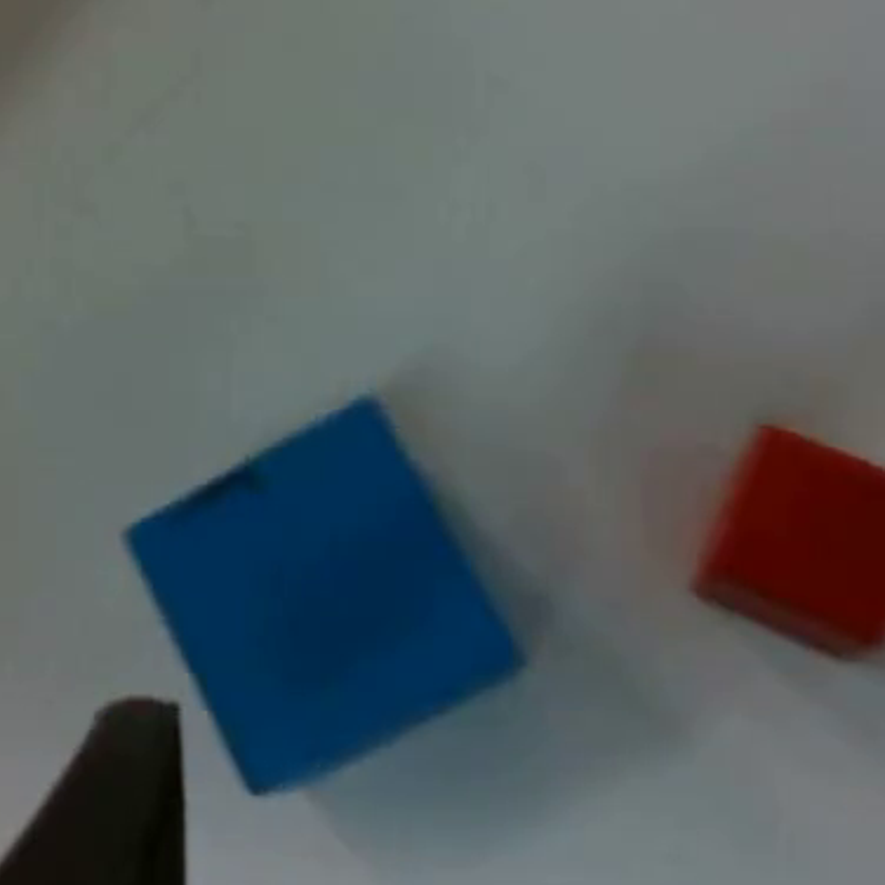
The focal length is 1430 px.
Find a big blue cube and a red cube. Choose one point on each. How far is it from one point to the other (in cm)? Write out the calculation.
Big blue cube: at (321, 591), depth ≈ 23.8 cm
Red cube: at (813, 535), depth ≈ 23.7 cm
Difference in the image plane ≈ 8.1 cm
Depth difference = 23.8 - 23.7 = 0.1 cm
Total distance = sqrt(difference in the image plane^2 + depth difference^2) = sqrt(8.1^2 + 0.1^2) = 8.1 cm
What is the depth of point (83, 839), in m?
0.09
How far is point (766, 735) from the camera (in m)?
0.26
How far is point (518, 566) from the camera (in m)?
0.28
